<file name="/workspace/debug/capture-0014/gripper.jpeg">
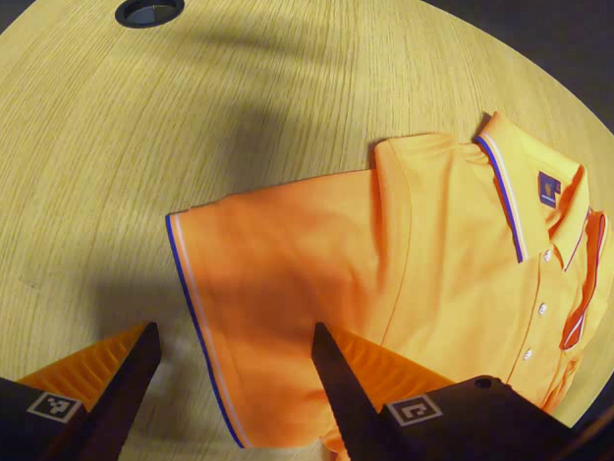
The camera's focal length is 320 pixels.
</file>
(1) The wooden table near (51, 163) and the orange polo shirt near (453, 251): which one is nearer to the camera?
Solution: wooden table
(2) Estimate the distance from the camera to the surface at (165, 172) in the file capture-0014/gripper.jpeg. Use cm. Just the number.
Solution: 14.8
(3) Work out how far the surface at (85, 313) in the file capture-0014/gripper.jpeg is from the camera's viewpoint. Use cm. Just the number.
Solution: 13.0
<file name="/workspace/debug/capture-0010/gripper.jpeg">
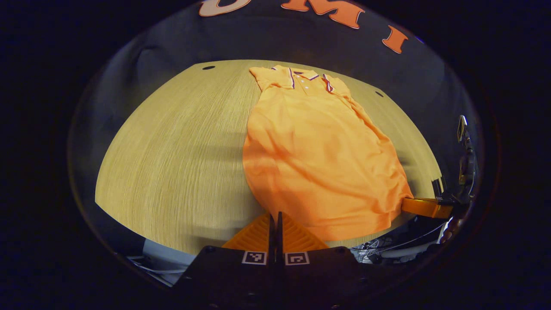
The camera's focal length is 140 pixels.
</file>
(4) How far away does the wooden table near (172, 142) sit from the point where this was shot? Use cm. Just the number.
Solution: 19.5
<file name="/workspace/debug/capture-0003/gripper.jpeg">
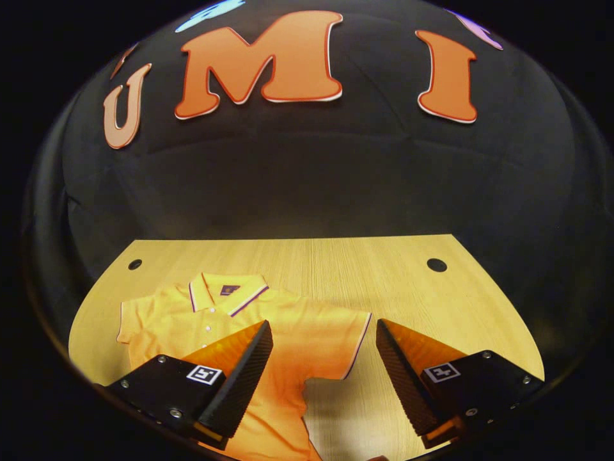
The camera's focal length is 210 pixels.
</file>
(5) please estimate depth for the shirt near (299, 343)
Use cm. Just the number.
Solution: 26.7
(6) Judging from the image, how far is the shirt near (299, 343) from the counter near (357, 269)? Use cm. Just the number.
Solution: 22.3
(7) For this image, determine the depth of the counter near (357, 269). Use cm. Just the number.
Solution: 42.5
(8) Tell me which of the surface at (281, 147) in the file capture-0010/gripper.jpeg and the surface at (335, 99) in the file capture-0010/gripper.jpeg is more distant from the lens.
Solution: surface at (335, 99) in the file capture-0010/gripper.jpeg
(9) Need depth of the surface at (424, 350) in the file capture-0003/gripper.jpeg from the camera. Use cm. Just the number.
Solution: 8.3
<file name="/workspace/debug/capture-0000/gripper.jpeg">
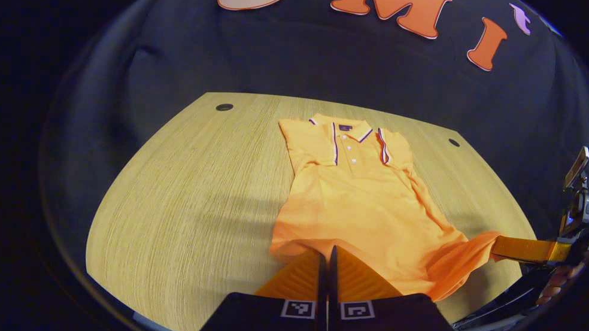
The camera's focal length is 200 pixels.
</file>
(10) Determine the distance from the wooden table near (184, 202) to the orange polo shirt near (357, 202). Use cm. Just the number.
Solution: 30.1
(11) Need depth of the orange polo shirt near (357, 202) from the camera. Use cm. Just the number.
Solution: 30.7
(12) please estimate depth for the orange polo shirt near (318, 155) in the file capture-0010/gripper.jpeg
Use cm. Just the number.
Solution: 20.6
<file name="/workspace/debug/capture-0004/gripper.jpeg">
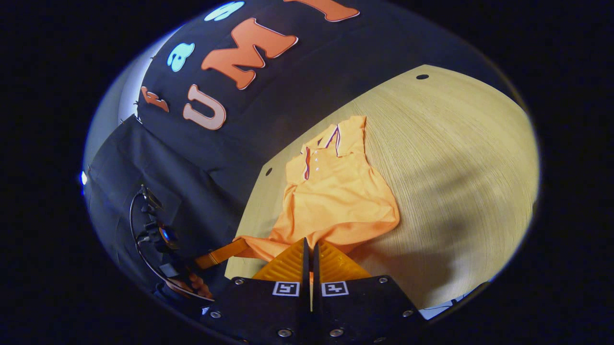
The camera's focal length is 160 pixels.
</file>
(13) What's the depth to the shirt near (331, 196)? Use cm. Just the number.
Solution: 30.2
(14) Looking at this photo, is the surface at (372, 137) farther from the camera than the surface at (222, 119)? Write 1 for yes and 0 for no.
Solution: 0
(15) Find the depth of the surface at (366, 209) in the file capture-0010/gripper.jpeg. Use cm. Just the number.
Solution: 16.1
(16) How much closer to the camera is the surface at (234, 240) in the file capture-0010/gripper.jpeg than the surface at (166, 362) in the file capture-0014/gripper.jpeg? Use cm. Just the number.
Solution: 5.2
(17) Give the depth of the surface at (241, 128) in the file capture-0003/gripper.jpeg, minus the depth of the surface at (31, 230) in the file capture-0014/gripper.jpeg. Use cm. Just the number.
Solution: 22.5
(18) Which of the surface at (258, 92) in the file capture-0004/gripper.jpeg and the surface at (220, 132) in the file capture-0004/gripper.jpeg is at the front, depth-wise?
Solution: surface at (258, 92) in the file capture-0004/gripper.jpeg
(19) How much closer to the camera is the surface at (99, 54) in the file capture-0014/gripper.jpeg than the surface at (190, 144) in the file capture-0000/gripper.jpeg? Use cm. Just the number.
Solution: 27.6
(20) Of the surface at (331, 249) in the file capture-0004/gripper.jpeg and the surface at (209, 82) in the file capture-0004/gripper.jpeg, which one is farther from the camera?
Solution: surface at (209, 82) in the file capture-0004/gripper.jpeg
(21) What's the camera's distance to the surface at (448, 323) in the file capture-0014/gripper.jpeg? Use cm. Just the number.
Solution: 16.7
